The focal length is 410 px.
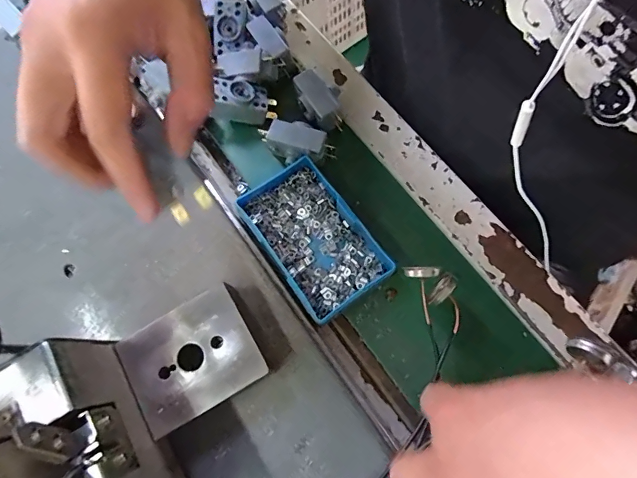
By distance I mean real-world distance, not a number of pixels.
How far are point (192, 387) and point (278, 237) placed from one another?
125 mm

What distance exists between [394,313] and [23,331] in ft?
0.902

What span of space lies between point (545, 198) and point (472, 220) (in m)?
0.052

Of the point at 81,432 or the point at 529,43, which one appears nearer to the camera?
the point at 81,432

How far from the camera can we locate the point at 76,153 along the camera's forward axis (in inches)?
7.18

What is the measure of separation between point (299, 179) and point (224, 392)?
0.168 metres

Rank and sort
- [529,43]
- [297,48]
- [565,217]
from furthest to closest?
[297,48]
[565,217]
[529,43]

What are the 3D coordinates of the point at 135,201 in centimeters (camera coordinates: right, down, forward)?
(-8.4, -1.7, 18.7)

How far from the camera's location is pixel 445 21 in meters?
0.270

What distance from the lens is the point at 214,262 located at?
29.7cm

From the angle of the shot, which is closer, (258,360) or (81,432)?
(81,432)

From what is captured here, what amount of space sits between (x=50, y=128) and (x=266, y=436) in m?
0.211

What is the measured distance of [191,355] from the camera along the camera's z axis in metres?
0.257

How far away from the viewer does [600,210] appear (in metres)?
0.264

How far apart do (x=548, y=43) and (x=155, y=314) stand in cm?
30.0

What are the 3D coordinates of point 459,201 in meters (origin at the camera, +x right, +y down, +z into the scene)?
(0.112, -0.030, 0.325)

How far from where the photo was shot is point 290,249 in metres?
0.319

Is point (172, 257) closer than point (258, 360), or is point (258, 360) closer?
point (258, 360)

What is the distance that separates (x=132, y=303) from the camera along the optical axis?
0.968 ft

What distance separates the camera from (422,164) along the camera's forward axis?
1.104 ft

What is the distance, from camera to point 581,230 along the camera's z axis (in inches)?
11.31

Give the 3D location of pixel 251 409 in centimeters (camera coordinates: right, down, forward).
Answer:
(-4.4, 11.1, 26.5)

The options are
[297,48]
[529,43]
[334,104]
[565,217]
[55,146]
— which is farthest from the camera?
[297,48]
